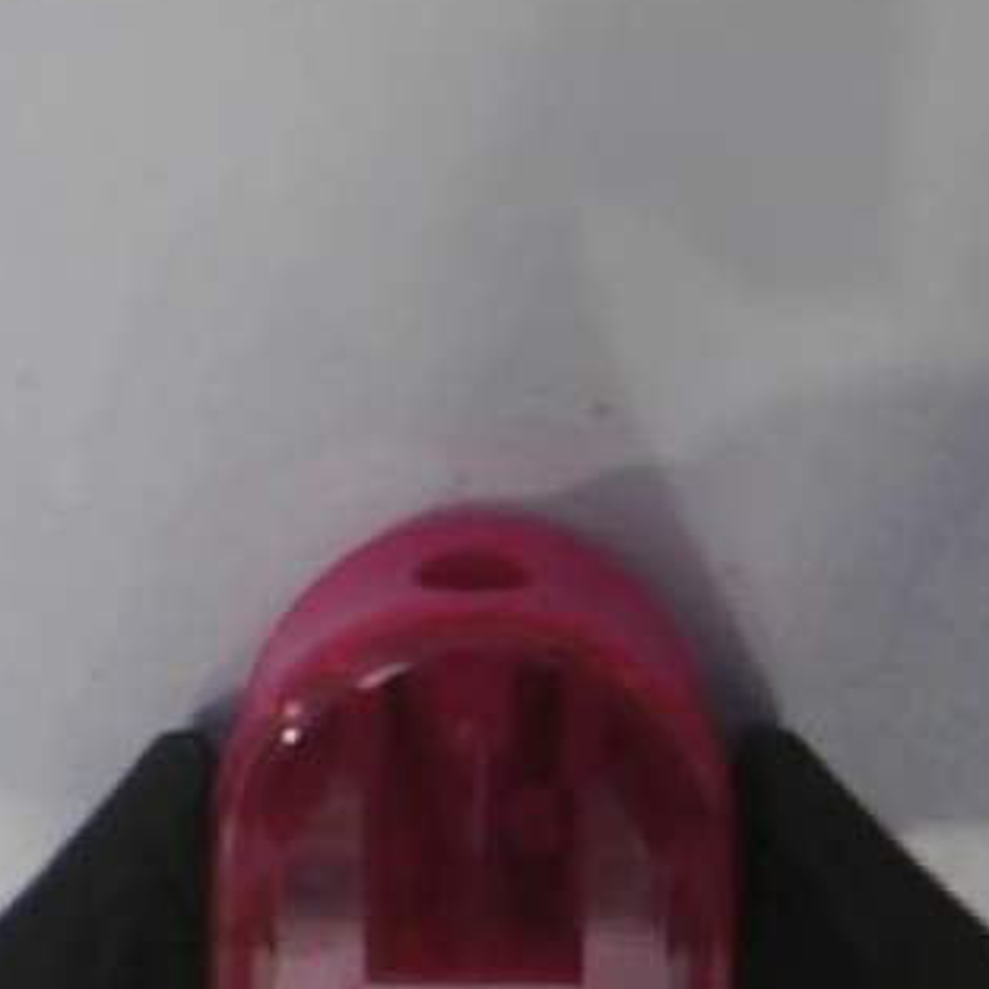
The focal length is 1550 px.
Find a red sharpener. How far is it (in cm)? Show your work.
Position in the image: (473, 844)
Edges: (217, 806), (730, 806)
Size in the image = 730 - 217 = 513 px
Actual size ~ 3.4 cm
Depth = focal length * actual size / size in the image = 1550 * 3.4 / 513 = 10.3 cm
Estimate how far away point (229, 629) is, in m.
0.12
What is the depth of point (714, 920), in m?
0.10
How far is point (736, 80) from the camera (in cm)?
10.2
